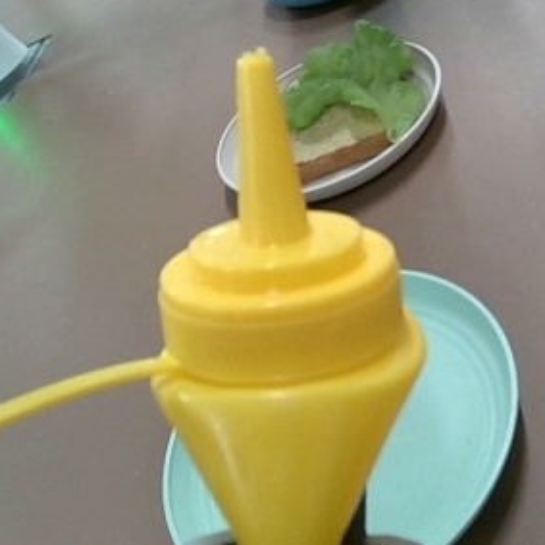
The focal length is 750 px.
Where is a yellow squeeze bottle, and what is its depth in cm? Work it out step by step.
Pixel: (295, 347)
Endpoints: (164, 334), (397, 415)
Size in the image = √((397 - 164)² + (415 - 334)²) = 247 px
Physical size ≈ 3.7 cm
Depth = focal length × physical size / size in the image = 750 × 3.7 / 247 = 11.2 cm
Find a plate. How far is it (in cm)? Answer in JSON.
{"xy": [449, 443], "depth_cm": 37.2}
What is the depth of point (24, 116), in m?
0.933
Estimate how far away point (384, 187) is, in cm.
55.4
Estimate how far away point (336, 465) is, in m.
0.109
